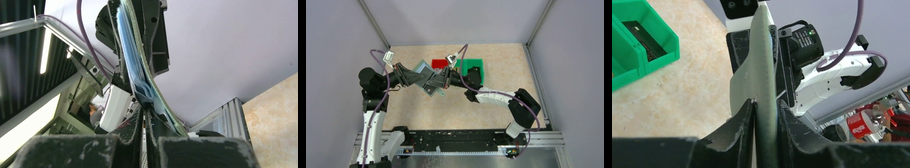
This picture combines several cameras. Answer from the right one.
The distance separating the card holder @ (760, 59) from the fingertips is 4.1 centimetres.
